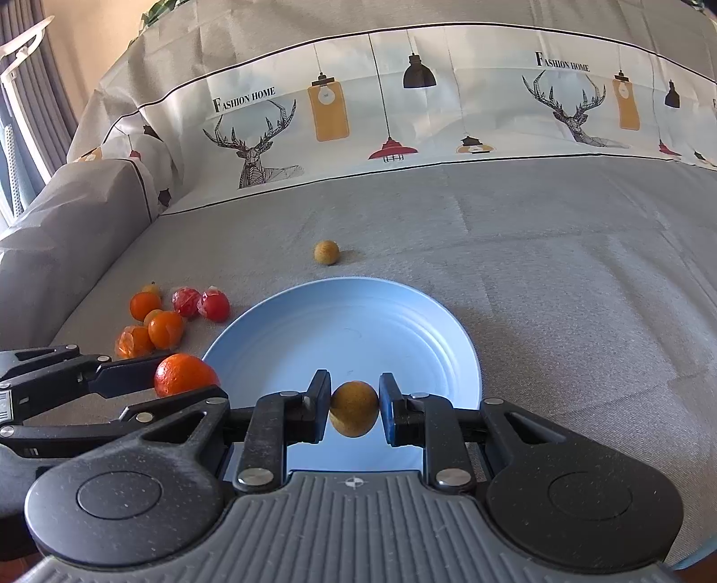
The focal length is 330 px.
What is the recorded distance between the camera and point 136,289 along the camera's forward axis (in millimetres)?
377

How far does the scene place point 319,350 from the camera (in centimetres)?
25.6

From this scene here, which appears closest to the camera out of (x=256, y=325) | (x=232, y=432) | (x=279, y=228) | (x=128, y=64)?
(x=232, y=432)

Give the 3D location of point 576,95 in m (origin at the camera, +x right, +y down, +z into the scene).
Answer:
(0.418, -0.389, 0.440)

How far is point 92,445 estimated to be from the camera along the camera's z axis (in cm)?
8.4

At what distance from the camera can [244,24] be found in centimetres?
43.7

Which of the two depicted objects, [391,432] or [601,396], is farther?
[601,396]

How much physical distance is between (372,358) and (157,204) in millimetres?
523

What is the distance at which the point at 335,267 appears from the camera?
33.7cm

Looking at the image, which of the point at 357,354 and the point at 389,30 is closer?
the point at 357,354

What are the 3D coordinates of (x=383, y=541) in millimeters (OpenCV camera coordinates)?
(4, 35, 41)

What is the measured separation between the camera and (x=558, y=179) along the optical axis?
38.0 cm

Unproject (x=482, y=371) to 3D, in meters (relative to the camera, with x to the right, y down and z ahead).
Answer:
(0.088, 0.048, 0.217)

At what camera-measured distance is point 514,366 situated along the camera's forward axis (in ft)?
0.701

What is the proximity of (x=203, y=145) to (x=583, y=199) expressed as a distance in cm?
65.3

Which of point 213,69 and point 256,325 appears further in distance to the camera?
point 213,69

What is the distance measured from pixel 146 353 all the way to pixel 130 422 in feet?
0.679

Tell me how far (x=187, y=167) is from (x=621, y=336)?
2.384 ft

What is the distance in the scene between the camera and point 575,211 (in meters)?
0.325

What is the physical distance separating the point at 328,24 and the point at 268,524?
2.137ft

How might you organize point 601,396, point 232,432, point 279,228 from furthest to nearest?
point 279,228
point 601,396
point 232,432

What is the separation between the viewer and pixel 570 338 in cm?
21.6

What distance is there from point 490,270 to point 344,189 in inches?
9.90
